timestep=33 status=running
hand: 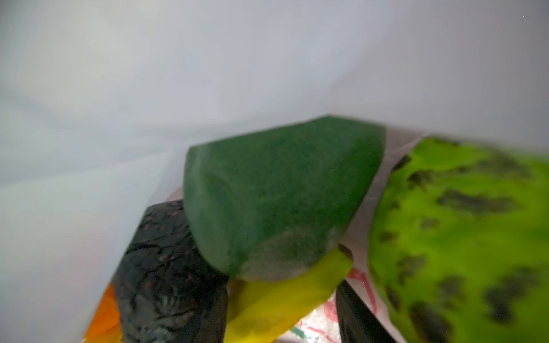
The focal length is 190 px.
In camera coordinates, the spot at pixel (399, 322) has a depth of 6 cm.
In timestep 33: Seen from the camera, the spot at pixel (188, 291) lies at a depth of 9 cm.
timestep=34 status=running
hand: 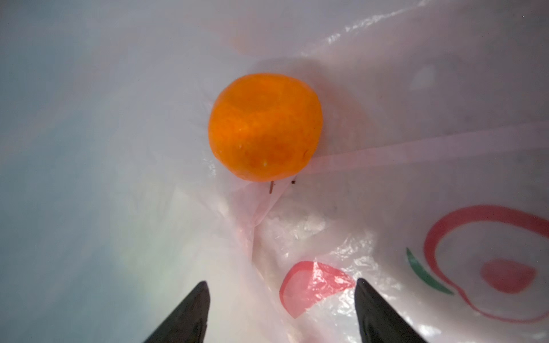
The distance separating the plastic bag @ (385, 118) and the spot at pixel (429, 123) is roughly 2 cm.
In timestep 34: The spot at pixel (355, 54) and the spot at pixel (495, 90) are 6 cm apart.
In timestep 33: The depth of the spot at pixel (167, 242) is 9 cm.
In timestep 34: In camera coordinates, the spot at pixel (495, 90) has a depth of 8 cm.
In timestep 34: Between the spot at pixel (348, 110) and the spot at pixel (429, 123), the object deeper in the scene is the spot at pixel (348, 110).
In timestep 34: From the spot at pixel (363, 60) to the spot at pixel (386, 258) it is 10 cm.
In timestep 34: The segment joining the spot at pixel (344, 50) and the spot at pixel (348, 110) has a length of 3 cm.
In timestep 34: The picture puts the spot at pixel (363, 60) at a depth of 11 cm.
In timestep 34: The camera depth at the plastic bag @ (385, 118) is 10 cm.
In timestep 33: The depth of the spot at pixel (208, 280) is 9 cm.
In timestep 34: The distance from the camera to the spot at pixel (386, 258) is 11 cm.
